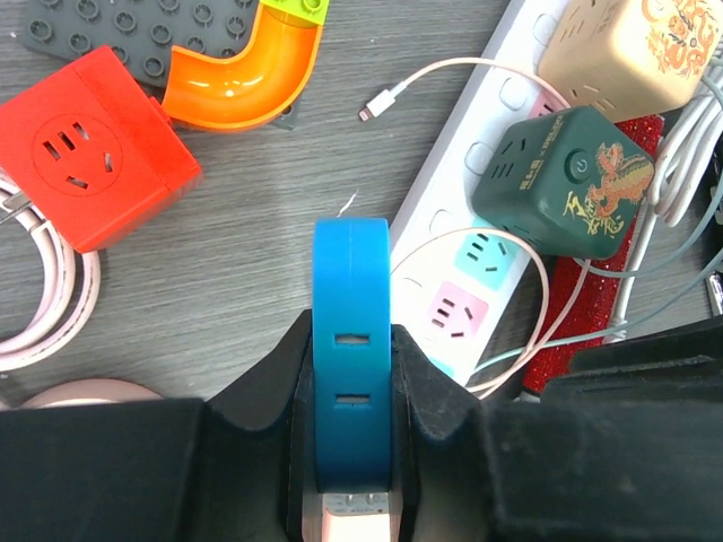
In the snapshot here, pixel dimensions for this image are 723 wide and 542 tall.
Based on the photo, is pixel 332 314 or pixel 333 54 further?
pixel 333 54

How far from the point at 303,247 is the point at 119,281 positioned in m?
0.096

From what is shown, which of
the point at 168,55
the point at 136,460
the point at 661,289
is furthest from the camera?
the point at 661,289

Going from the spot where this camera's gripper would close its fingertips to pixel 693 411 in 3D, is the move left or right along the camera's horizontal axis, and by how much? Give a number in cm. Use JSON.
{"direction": "right", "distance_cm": 2.5}

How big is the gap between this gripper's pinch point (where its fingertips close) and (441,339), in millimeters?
131

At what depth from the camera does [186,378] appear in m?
0.264

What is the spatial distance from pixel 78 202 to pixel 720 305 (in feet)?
1.371

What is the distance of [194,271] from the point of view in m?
0.260

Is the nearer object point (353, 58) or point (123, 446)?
point (123, 446)

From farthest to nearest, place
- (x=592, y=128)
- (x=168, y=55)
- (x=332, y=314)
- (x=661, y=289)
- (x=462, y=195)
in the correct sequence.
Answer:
(x=661, y=289), (x=462, y=195), (x=168, y=55), (x=592, y=128), (x=332, y=314)

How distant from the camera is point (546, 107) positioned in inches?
10.90

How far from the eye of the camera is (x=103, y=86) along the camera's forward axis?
0.187 metres

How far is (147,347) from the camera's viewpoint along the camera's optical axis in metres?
0.257

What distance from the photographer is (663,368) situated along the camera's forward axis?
19.3cm

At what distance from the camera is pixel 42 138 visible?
0.183 meters

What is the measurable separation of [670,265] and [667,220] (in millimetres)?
69

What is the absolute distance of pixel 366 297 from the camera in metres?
0.103

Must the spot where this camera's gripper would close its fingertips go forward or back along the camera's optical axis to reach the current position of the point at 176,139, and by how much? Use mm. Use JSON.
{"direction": "forward", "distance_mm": 47}

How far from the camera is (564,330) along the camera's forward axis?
0.295 m

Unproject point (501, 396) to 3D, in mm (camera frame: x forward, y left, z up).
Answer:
(312, -90, -81)

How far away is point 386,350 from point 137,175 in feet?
0.466

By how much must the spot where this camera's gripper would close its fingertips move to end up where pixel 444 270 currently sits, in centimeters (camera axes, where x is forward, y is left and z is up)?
(11.8, -4.7, 1.9)

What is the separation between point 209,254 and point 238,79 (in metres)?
0.090

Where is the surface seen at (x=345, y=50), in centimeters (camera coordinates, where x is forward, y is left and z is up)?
(27.0, 0.9, 12.2)

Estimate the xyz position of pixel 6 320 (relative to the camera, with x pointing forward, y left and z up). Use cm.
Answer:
(23.7, 17.3, -2.4)

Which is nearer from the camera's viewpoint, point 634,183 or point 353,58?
point 634,183

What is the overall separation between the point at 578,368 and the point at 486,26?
206 mm
